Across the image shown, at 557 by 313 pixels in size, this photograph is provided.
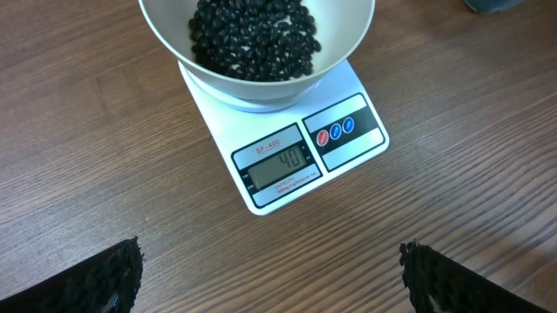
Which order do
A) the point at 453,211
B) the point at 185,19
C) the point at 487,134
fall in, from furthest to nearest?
the point at 487,134 → the point at 453,211 → the point at 185,19

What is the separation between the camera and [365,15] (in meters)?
0.198

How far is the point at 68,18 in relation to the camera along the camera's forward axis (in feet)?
0.926

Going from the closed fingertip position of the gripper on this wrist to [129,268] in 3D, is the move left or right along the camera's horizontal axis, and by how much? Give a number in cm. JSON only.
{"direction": "left", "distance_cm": 4.6}

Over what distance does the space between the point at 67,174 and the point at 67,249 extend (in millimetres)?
65

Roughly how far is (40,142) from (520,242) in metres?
0.473

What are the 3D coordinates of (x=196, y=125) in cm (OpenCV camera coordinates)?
(-8.1, -3.1, 27.2)

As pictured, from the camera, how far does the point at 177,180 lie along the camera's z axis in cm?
25.9

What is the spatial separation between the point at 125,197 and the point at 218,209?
82 millimetres

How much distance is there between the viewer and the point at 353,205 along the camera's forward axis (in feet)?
0.894

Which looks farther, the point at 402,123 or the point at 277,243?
the point at 402,123

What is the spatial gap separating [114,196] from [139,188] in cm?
2.2

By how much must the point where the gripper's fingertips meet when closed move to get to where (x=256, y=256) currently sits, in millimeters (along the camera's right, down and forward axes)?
(-20, 55, 157)

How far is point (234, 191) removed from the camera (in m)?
0.262

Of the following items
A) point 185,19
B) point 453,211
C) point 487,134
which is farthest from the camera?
point 487,134

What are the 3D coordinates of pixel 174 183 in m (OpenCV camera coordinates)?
(-0.096, 0.024, 0.258)

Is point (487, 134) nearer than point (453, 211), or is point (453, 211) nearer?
point (453, 211)

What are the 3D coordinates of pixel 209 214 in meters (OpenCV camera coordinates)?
(-0.064, 0.052, 0.256)

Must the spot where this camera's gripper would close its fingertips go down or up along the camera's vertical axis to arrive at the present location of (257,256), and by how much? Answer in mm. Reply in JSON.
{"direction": "down", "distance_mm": 55}

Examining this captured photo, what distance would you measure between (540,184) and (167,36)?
1.282ft

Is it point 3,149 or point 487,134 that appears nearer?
point 3,149

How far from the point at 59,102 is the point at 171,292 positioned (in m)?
0.205

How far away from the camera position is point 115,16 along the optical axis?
0.945ft

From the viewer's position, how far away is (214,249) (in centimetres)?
25.0

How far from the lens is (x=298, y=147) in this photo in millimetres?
258

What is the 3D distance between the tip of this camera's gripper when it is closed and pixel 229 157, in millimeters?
161

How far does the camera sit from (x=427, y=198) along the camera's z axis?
28.2 centimetres
